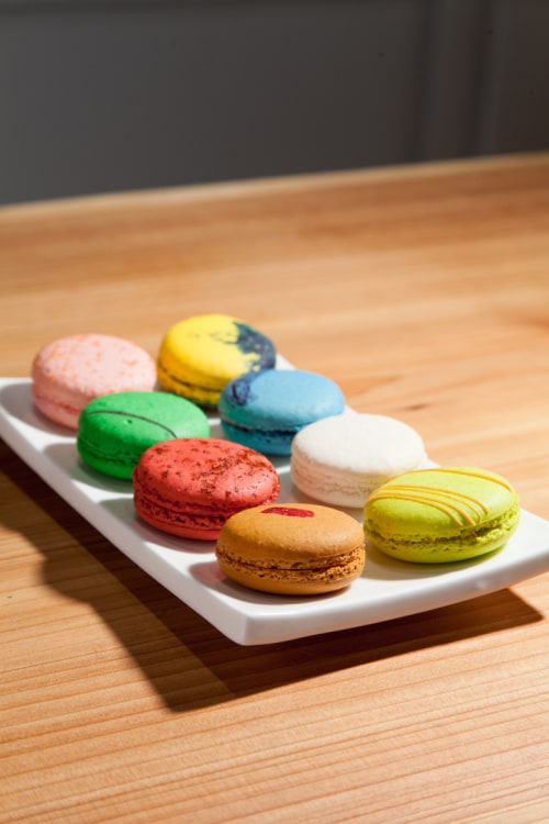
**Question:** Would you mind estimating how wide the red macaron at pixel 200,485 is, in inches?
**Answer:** 1.8

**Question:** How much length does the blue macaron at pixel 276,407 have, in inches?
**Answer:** 1.7

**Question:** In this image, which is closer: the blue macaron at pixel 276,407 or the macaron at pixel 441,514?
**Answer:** macaron

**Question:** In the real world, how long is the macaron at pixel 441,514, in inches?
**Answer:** 1.9

